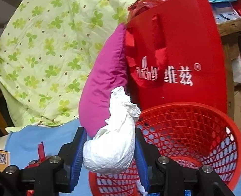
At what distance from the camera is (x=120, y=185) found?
24.7cm

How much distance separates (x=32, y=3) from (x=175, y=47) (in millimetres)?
1284

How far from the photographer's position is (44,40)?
1.02m

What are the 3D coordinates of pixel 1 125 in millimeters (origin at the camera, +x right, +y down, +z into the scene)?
(-987, 243, 956)

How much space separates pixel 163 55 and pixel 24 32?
1.21m

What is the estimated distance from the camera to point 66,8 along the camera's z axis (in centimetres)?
98.0

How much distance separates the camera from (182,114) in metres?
0.29

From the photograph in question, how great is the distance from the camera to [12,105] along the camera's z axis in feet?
3.50

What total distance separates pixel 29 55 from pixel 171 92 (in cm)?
114.2

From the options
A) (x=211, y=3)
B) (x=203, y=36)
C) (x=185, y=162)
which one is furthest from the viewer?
(x=211, y=3)

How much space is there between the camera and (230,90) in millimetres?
493

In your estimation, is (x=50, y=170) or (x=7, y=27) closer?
(x=50, y=170)

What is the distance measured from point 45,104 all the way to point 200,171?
1078mm

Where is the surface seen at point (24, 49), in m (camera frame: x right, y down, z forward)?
(-0.785, -0.395, 1.009)

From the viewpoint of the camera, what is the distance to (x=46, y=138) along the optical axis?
0.73m

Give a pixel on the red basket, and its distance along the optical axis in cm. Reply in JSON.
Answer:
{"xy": [190, 138], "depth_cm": 29.3}

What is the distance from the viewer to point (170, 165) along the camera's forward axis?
0.250 ft

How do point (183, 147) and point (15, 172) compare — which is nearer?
point (15, 172)
